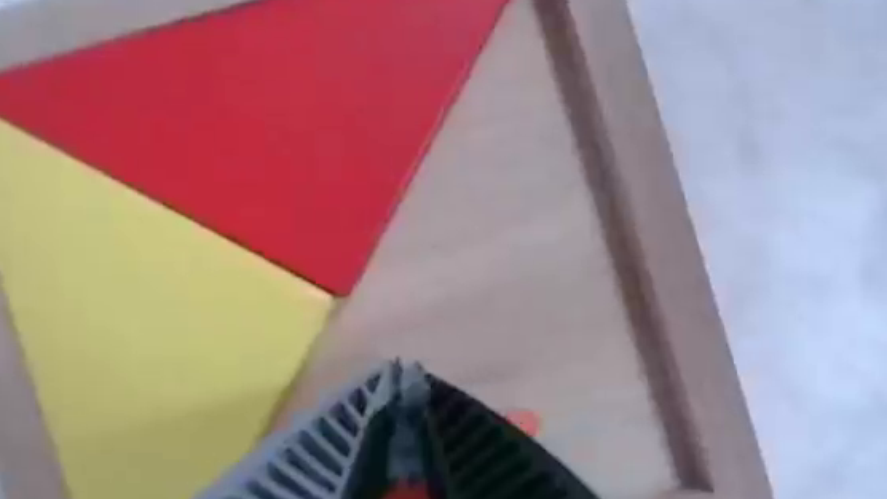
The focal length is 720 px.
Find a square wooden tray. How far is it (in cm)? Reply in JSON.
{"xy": [536, 270], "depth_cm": 12.6}
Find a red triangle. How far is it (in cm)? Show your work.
Pixel: (278, 118)
Edges: (246, 3), (321, 285)
Apparent span = √((321 - 246)² + (285 - 3)²) = 292 px
Actual span ≈ 4.6 cm
Depth = focal length × actual span / apparent span = 720 × 4.6 / 292 = 11.3 cm
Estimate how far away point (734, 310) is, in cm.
13.1
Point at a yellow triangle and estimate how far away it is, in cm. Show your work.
Pixel: (165, 337)
Edges: (21, 339), (265, 261)
Apparent span = √((265 - 21)² + (339 - 261)²) = 256 px
Actual span ≈ 4.0 cm
Depth = focal length × actual span / apparent span = 720 × 4.0 / 256 = 11.2 cm
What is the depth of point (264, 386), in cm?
11.6
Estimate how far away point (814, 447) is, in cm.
13.3
